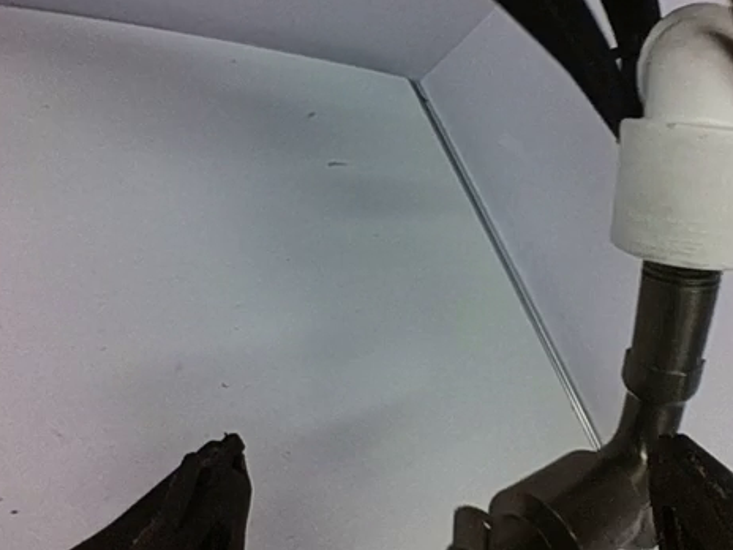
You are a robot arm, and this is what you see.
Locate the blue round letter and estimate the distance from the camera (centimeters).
Not in frame.
